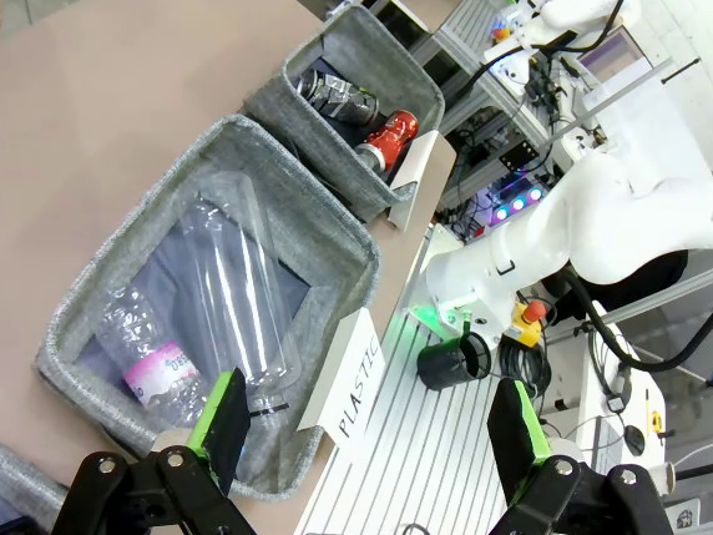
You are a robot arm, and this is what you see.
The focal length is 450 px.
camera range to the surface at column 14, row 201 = 13.0 inches
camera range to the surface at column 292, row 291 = 17.7 inches
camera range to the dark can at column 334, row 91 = 20.5 inches
